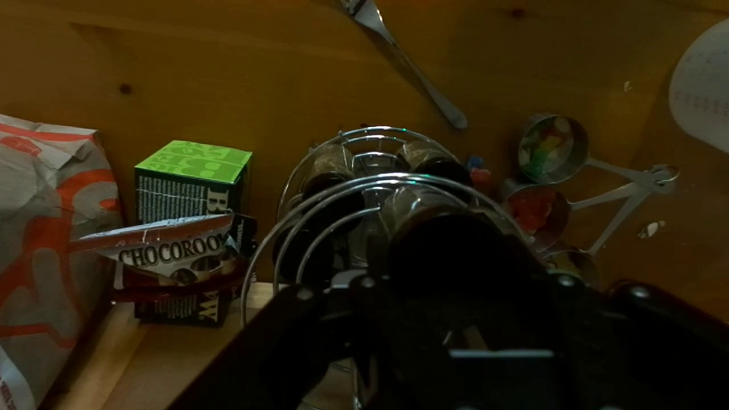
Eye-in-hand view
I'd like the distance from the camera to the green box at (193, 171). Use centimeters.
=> approximately 31.8 centimeters
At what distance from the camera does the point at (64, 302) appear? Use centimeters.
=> approximately 28.4 centimeters
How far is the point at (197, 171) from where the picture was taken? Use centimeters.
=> approximately 32.0 centimeters
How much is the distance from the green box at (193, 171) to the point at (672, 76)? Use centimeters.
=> approximately 41.9 centimeters
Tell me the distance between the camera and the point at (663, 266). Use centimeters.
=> approximately 45.5 centimeters
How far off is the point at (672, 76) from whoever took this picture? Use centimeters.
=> approximately 37.4 centimeters
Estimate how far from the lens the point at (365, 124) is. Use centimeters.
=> approximately 37.9 centimeters
